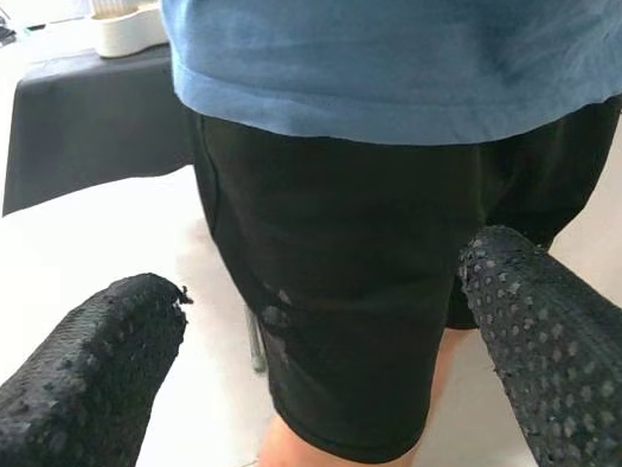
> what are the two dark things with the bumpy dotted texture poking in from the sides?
they're the fingers of the gripper.
> Report the depth value at the spot at pixel column 403, row 101.
Roughly 0.199 m from the viewpoint.
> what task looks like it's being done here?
it's not clear that any task is going on, since the gripper is open and empty and just facing a person.
> What is the distance between the camera and the spot at pixel column 564, row 96?
The camera is 0.246 m from the spot at pixel column 564, row 96.
> Camera distance of the spot at pixel column 575, row 350?
The camera is 0.069 m from the spot at pixel column 575, row 350.
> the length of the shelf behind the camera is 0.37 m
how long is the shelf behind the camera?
0.37 m
> Okay, how far behind the spot at pixel column 581, row 82 does the point at column 129, row 29 sit?
0.198 m, approximately.
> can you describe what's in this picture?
someone in a blue top and black shorts is standing in front of two dark, dotted gripper fingers, with a pale surface and a dark boxy object off to the left.
